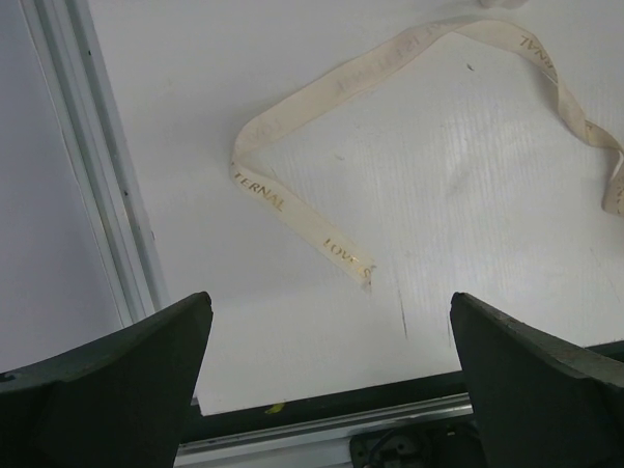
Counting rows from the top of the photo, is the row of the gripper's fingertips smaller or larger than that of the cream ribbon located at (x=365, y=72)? Larger.
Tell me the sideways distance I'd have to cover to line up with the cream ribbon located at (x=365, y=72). Right by 2.2 cm.
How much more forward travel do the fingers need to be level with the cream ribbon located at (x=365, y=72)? Approx. 24.7 cm.
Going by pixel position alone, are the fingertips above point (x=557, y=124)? No.
